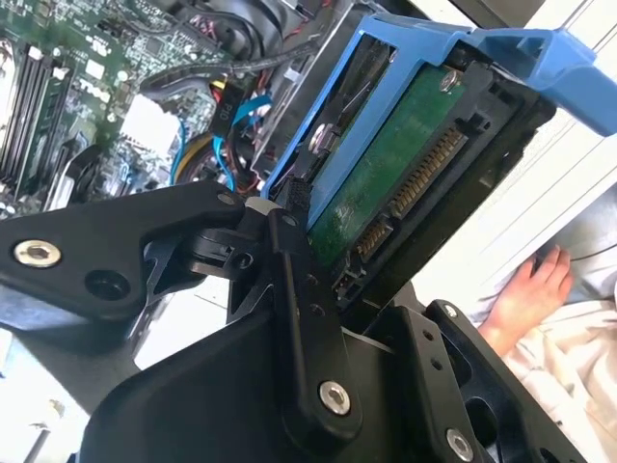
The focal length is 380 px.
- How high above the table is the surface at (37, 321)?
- 31.1 cm.
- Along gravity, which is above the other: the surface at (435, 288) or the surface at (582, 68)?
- The surface at (582, 68).
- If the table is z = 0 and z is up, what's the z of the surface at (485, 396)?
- 30.3 cm.
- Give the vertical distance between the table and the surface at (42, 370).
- 31.7 cm.
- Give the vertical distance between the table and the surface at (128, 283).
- 30.3 cm.
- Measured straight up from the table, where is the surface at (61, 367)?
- 31.6 cm.
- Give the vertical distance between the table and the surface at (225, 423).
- 32.4 cm.
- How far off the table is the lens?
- 35.8 cm.
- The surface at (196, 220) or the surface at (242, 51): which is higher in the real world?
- The surface at (196, 220).
